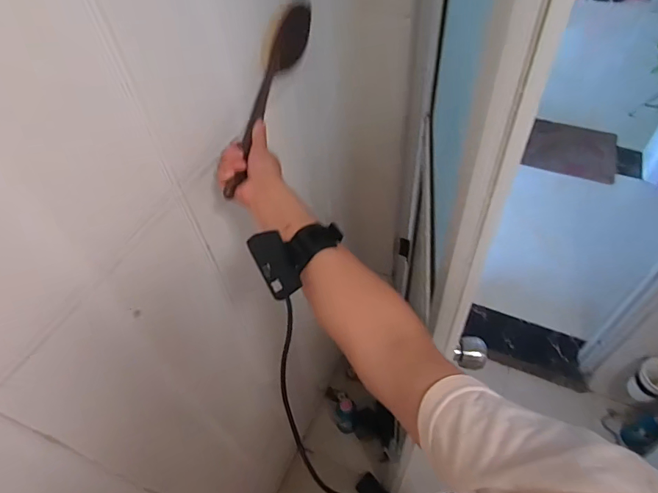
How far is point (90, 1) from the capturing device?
39.0 cm

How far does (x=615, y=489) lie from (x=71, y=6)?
515mm

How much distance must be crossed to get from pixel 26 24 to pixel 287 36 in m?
0.373

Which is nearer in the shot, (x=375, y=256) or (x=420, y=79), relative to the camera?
(x=420, y=79)

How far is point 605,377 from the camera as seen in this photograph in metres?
1.483

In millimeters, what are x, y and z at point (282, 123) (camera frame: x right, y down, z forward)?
(-81, -219, 776)

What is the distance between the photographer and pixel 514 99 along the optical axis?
27.4 centimetres

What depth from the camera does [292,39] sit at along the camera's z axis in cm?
66.5

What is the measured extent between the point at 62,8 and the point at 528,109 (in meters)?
0.382

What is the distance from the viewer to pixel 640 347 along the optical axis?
1.292m

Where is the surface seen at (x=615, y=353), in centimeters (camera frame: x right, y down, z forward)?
(96.6, 35.9, 140.3)

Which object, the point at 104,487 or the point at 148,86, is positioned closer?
the point at 148,86

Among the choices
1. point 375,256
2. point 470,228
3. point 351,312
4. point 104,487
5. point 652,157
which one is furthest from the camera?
point 652,157

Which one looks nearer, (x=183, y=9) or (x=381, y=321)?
(x=381, y=321)

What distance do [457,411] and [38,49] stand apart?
1.430 feet

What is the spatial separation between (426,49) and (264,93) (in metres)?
0.491

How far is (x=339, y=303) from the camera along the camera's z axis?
426 millimetres

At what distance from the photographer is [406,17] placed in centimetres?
87.8

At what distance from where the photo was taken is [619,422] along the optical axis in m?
1.445

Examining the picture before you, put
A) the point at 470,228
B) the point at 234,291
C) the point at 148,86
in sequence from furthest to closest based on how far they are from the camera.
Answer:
the point at 234,291 → the point at 148,86 → the point at 470,228

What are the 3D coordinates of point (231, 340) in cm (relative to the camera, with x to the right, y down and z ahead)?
(-18.4, 18.0, 82.9)

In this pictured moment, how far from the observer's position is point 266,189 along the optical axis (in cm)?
51.3

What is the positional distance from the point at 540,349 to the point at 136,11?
5.515 ft
